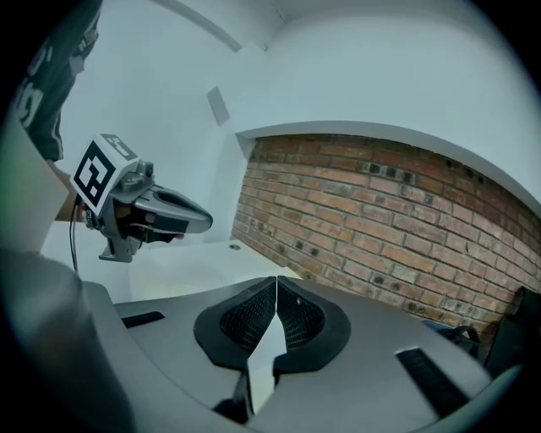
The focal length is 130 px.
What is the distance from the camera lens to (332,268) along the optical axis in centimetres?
49.0

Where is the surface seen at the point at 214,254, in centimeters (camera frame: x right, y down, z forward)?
(-29.5, 19.2, 58.6)

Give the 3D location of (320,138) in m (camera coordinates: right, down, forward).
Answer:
(0.226, -0.372, 0.539)

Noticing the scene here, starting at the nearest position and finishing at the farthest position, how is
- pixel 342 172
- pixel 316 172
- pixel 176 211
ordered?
pixel 176 211 → pixel 342 172 → pixel 316 172

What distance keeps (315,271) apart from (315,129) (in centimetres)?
61.9

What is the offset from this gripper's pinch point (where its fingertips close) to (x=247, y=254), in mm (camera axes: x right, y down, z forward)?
(-139, 160, 573)

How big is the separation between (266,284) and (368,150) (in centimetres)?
60.1

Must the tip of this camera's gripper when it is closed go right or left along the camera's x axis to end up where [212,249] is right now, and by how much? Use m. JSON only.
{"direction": "left", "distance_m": 0.310}

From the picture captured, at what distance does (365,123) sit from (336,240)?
449mm

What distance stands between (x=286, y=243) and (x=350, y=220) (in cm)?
31.3

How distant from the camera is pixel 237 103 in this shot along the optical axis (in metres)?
0.637

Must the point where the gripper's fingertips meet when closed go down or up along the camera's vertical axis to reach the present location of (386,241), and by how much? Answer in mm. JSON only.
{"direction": "down", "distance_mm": 43}

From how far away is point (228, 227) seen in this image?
2.832 ft

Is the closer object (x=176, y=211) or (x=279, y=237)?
(x=176, y=211)

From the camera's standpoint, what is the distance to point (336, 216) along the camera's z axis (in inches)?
19.59

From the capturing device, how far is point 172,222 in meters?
0.124

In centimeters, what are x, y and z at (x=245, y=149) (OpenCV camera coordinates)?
(-18.7, -44.0, 78.1)

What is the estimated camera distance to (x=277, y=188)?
26.51 inches

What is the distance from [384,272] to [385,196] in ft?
0.947

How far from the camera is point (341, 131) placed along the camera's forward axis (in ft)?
1.374

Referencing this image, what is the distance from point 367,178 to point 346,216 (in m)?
0.172

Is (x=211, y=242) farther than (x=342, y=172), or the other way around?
(x=211, y=242)

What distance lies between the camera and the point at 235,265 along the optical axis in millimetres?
550

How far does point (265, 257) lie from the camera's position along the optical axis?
2.284 ft

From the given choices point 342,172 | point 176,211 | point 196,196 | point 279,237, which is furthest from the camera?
point 196,196

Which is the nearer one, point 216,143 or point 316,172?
point 316,172

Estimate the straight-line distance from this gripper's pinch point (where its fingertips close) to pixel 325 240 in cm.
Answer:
47.2
